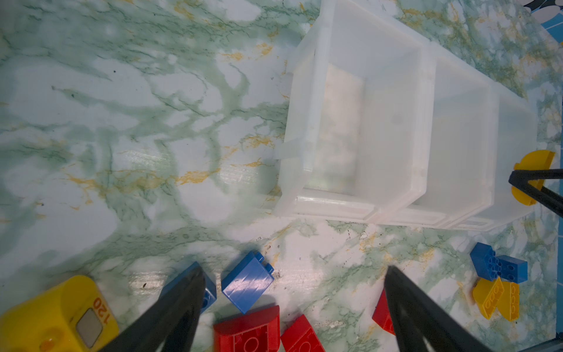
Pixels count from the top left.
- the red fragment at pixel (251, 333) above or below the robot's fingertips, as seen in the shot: below
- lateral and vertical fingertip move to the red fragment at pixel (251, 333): left 3.8 cm, down 12.3 cm
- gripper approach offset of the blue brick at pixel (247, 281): 5.8 cm
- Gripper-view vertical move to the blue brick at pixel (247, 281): down
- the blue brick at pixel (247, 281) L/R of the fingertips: left
